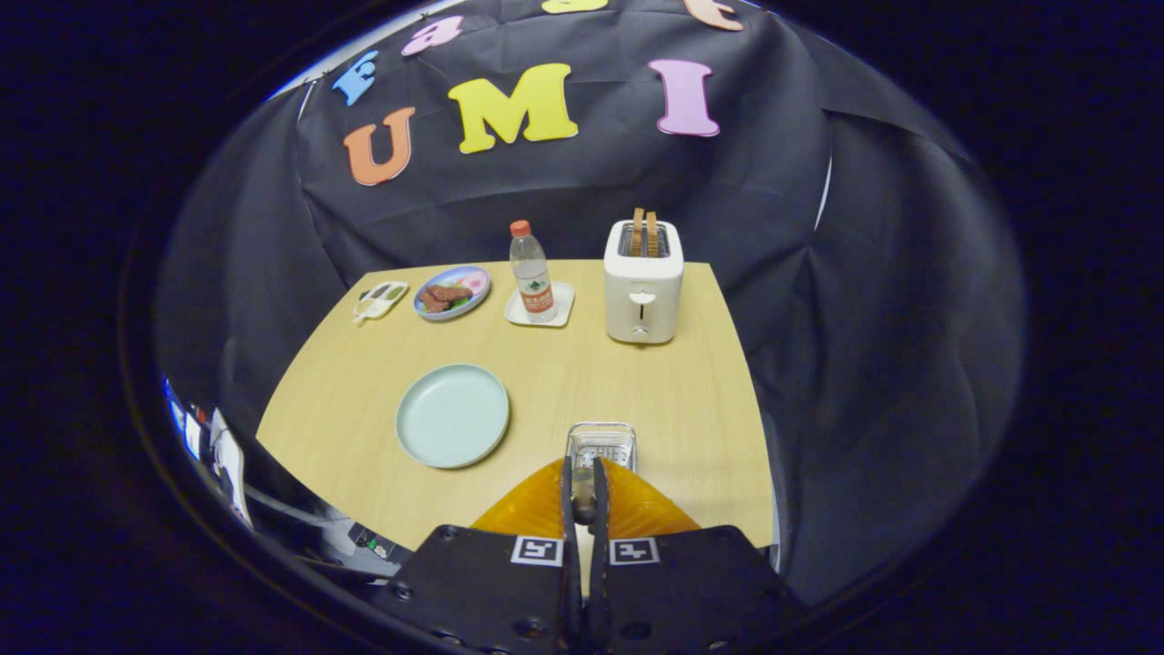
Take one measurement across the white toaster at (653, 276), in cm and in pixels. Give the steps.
Physical span ≈ 11.4 cm
Edge pixels: (605, 276), (682, 276)
Span in the image = 682 - 605 = 77 px
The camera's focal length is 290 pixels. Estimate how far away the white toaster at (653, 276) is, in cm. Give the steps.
Depth = focal length * physical span / span in the image = 290 * 11.4 / 77 = 42.9 cm
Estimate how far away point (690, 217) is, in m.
0.751
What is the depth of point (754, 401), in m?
0.401
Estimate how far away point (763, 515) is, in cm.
25.0
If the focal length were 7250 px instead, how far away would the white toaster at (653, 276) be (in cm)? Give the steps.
Depth = focal length * physical span / span in the image = 7250 * 11.4 / 77 = 1073.4 cm
